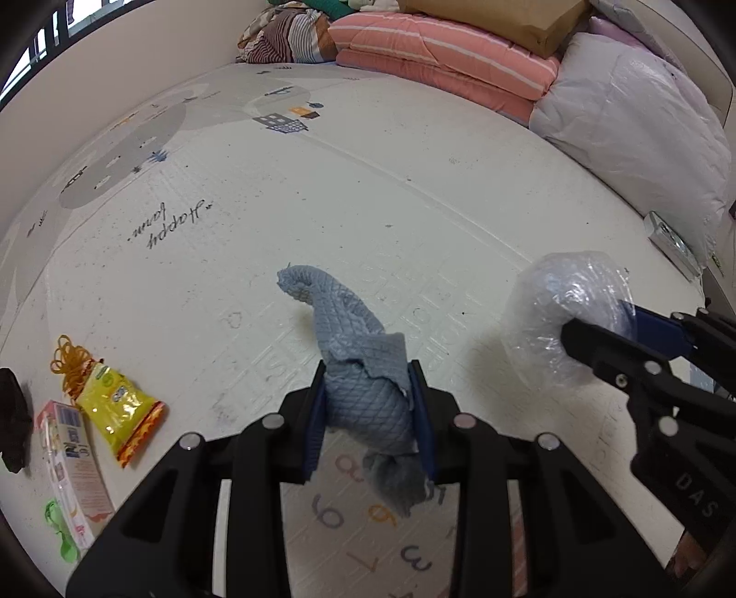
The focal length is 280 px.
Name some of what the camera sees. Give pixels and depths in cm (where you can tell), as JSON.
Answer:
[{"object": "yellow snack packet", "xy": [117, 410]}, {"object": "crumpled grey-blue cloth", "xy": [364, 368], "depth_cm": 9.6}, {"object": "white quilt", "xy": [644, 138]}, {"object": "small carton", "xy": [69, 465]}, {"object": "green scrap", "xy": [58, 529]}, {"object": "black cloth", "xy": [14, 428]}]

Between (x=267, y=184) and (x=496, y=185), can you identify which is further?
(x=496, y=185)

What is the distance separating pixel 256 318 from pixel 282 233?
0.083 meters

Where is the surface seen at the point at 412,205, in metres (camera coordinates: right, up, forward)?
(0.042, 0.091, 0.263)

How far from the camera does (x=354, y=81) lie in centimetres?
48.1

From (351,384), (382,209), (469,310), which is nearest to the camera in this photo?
(351,384)

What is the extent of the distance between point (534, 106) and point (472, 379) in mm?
537

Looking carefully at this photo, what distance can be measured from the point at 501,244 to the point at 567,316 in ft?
0.546

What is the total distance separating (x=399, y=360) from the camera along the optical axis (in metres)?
0.104

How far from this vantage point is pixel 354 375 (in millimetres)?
95

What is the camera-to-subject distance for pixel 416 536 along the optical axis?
12.6 centimetres

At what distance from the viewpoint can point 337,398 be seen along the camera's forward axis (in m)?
0.094

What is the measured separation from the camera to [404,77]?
0.522 m

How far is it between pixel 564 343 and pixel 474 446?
0.069 meters

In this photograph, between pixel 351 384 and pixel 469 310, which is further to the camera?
pixel 469 310

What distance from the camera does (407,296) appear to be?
0.691ft

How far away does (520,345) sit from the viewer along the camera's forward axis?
11.2 centimetres

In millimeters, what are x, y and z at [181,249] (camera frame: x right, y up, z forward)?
(-181, 47, 225)
